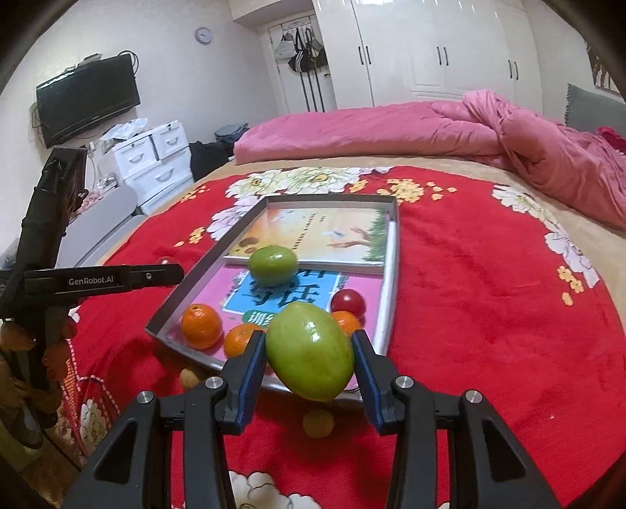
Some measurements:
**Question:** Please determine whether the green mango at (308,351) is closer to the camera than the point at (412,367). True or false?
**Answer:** True

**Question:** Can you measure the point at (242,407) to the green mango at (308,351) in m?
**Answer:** Roughly 0.037 m

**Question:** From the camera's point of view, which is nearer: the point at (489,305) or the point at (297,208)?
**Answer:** The point at (489,305)

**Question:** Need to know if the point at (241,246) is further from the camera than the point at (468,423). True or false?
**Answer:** True

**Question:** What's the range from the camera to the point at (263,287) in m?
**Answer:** Roughly 0.265 m

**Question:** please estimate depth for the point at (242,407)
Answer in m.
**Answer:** Roughly 0.067 m

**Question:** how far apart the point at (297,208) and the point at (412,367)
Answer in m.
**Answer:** Roughly 0.304 m

